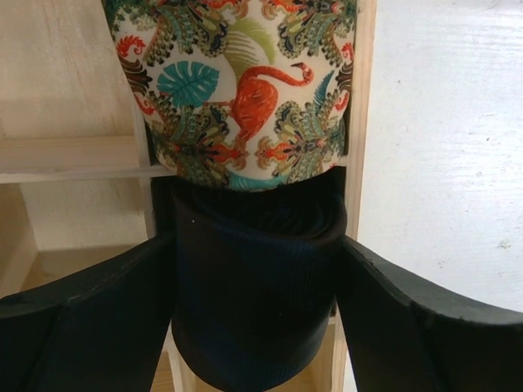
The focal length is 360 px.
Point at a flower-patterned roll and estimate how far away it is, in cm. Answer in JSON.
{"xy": [237, 59], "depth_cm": 8.8}
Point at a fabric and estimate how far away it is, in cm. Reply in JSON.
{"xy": [259, 238], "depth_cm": 10.4}
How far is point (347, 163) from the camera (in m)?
0.130
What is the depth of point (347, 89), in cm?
11.0
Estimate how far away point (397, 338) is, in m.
0.073
